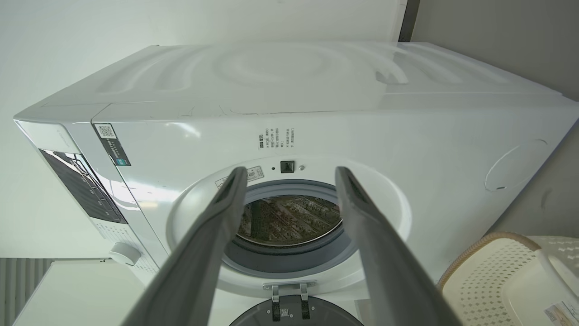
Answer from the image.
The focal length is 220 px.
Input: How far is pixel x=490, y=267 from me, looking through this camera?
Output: 44.4 cm
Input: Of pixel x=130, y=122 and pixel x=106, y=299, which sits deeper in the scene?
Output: Pixel x=106, y=299
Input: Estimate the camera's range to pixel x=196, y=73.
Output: 42.3 cm
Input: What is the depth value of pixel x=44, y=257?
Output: 123.1 cm
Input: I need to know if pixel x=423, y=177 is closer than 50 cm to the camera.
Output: Yep
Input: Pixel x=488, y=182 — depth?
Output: 39.5 cm
